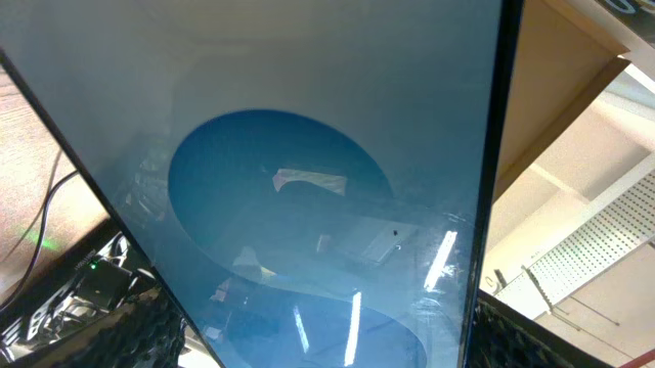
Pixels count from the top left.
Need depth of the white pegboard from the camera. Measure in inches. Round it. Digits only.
87

